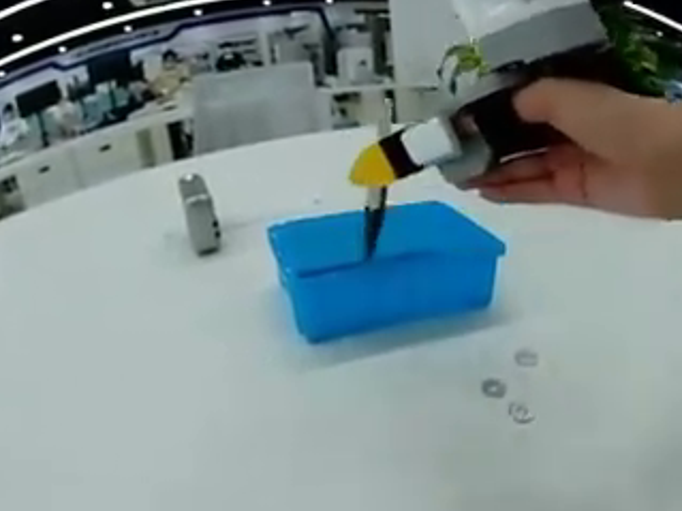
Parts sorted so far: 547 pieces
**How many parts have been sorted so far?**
547 pieces

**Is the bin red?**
No, it's blue.

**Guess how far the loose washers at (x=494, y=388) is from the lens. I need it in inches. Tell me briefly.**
10.6 inches.

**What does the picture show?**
A hand holds a gripper device over a blue plastic bin on a white table, with small metal rings and a grey metal piece nearby.

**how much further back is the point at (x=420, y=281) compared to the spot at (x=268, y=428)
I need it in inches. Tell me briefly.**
Looks like 3.0 inches.

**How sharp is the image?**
Rather blurry and soft.

